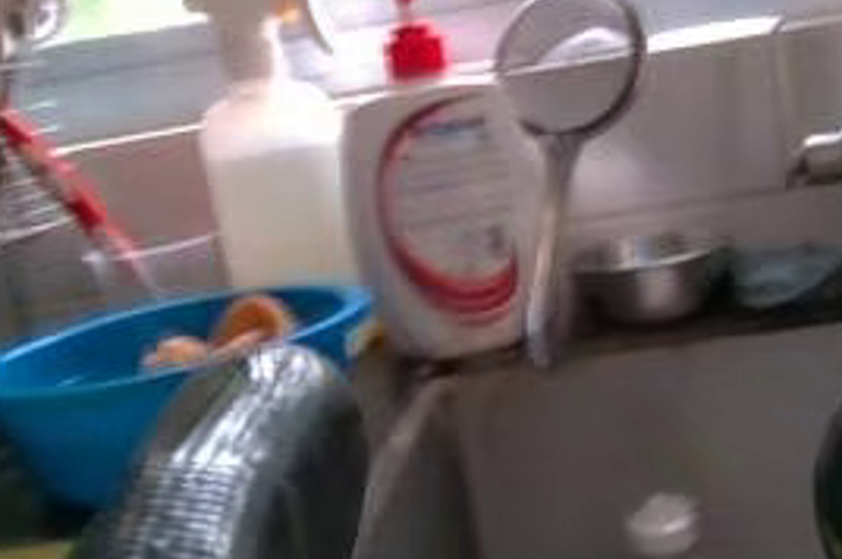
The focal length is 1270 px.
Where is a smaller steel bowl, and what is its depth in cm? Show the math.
Position in the image: (645, 281)
Opposite edges: (576, 279), (721, 279)
Size in the image = 721 - 576 = 145 px
True size ≈ 7.0 cm
Depth = focal length × true size / size in the image = 1270 × 7.0 / 145 = 61.3 cm
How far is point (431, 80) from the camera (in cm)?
60.3
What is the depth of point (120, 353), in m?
0.562
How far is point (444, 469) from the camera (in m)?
0.583
